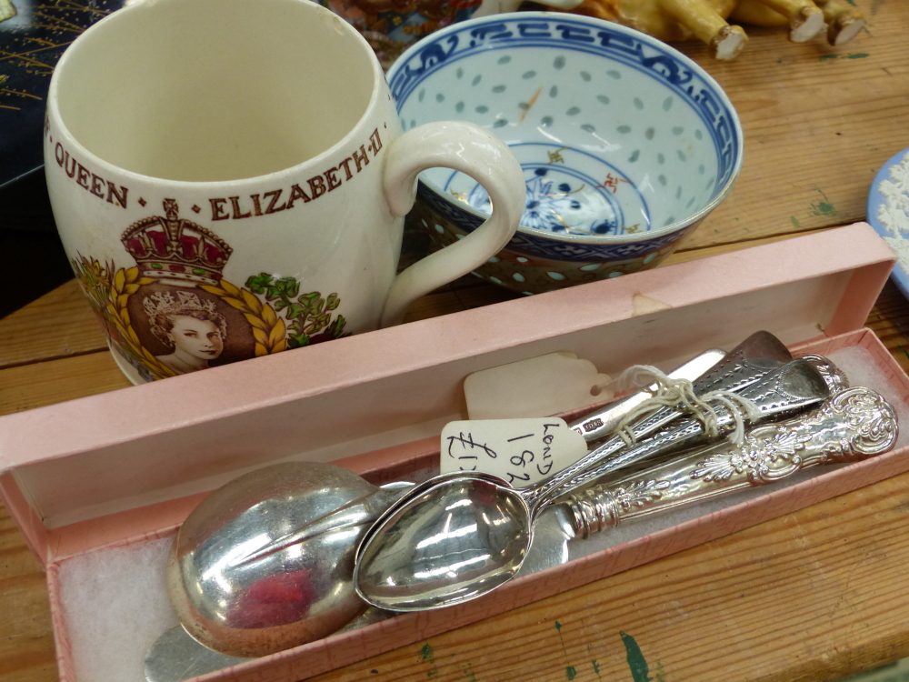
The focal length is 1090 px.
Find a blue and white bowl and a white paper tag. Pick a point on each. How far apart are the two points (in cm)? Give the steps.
Blue and white bowl: pixel (573, 140), depth ≈ 35.1 cm
White paper tag: pixel (511, 448), depth ≈ 25.6 cm
Difference across the image ≈ 9.3 cm
Depth difference = 35.1 - 25.6 = 9.5 cm
Distance = √(difference across the image² + depth difference²) = √(9.3² + 9.5²) = 13.3 cm
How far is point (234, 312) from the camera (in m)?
0.24
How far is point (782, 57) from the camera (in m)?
0.40
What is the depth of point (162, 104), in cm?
27.3
